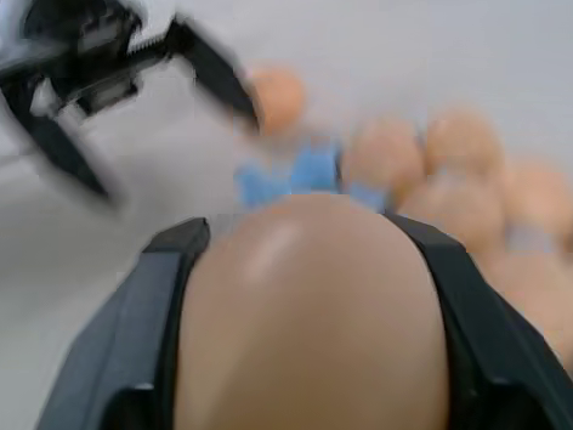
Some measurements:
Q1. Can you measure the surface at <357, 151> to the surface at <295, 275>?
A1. 17.7 centimetres

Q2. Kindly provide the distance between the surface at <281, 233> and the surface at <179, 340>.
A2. 2.0 centimetres

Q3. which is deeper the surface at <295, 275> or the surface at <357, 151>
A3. the surface at <357, 151>

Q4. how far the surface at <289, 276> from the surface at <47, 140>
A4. 17.1 centimetres

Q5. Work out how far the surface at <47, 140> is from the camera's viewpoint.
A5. 19.5 centimetres

